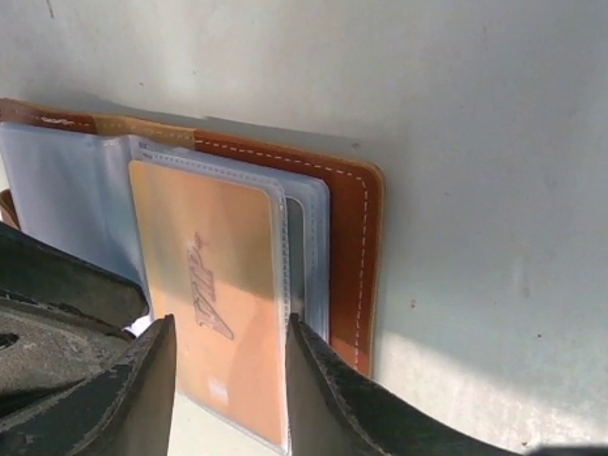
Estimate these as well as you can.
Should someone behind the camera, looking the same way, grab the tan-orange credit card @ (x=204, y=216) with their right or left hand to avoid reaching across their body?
left
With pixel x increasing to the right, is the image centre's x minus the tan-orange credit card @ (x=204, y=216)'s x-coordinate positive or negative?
positive
